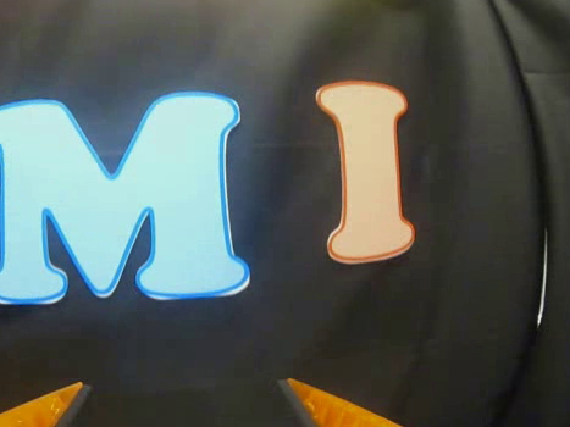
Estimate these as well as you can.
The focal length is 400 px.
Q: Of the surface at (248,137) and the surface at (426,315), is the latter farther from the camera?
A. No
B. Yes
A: B
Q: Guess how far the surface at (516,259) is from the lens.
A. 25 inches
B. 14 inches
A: A
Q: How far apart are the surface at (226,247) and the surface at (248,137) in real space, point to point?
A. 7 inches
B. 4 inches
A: A
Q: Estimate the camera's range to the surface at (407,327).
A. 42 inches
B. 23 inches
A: B
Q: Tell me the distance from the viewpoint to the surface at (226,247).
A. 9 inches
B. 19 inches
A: B
